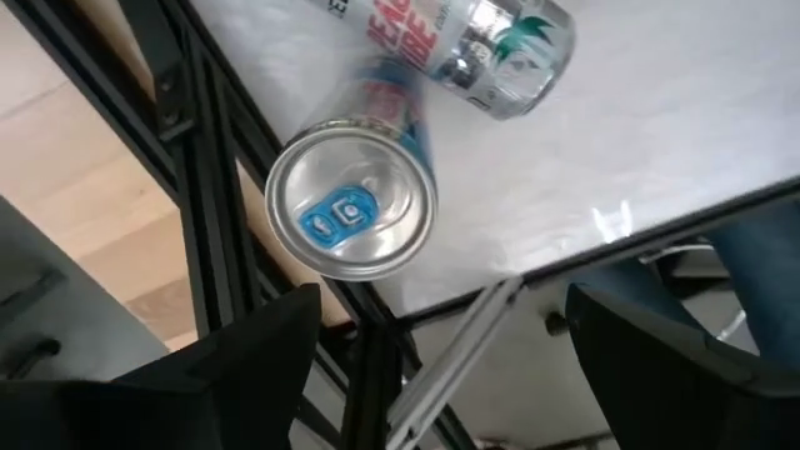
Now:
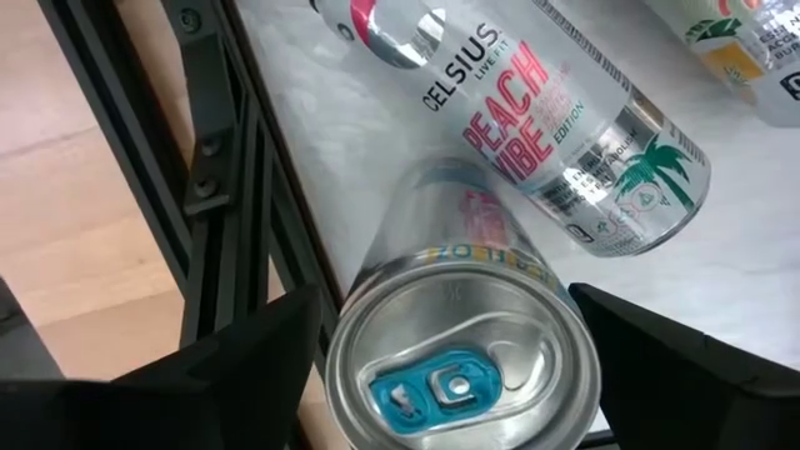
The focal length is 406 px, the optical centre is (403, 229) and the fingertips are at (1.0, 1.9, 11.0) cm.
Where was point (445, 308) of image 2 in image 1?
[334, 162]
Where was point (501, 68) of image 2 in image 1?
out of view
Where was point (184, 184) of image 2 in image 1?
[155, 117]
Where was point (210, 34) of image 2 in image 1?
out of view
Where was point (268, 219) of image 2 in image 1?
[229, 134]
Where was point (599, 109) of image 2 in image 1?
out of view
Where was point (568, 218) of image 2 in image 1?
[466, 92]
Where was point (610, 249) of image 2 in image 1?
[504, 112]
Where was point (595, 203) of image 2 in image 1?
[480, 75]
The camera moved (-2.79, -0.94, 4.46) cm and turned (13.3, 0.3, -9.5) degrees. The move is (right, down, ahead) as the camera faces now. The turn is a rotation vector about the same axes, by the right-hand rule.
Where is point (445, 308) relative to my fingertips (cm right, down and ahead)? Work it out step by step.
Same point in image 1: (334, 162)
Lens distortion: small
Corrected for the turn = (334, 162) rotated by (-13.3, -0.3, 9.5) degrees = (337, 246)
Disparity in x = 337 - 445 = -108 px
Pixels from centre = 337 - 403 = -66 px
Depth = (focal length * move right - pixels from centre * move ahead) / disparity = (406 * (-2.79) - (-66) * 4.46) / (-108) = (-1132.74 - (-294.36)) / (-108) = -838.38 / (-108) = 7.8 cm
Right of the camera = (x - centre x) * depth / focal length = (445 - 403) * 7.8 / 406 = 0.8 cm
Down from the camera = (y - centre y) * depth / focal length = (308 - 229) * 7.8 / 406 = 1.5 cm
Offset = (right, down, depth) - fingertips = (0.8, 1.5, 7.8) - (1.0, 1.9, 11.0) = (-0.2, -0.4, -3.2) cm
Is that point where the fingertips would close? maybe
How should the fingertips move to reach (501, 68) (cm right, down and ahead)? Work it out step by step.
Same point in image 1: out of view, so can't triangulate
Depth ~ 12.8 cm
Right of the camera = (x - centre x) * depth / focal length = (501 - 403) * 12.8 / 406 = 3.1 cm
Down from the camera = (y - centre y) * depth / focal length = (68 - 229) * 12.8 / 406 = -5.1 cm
Offset = (right, down, depth) - fingertips = (3.1, -5.1, 12.8) - (1.0, 1.9, 11.0) = (2.1, -7.0, 1.8) cm
Is that point where the fingertips would close? no
